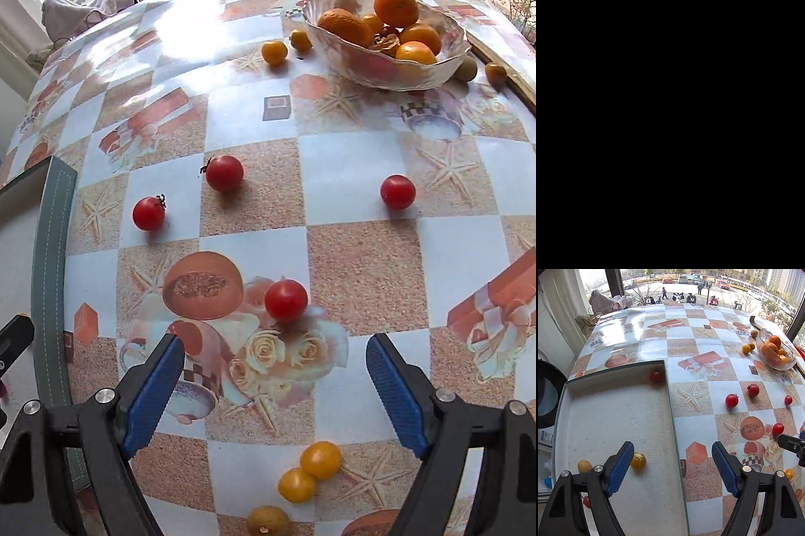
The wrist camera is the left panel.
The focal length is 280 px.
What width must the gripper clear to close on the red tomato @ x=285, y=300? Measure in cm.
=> 2.2 cm
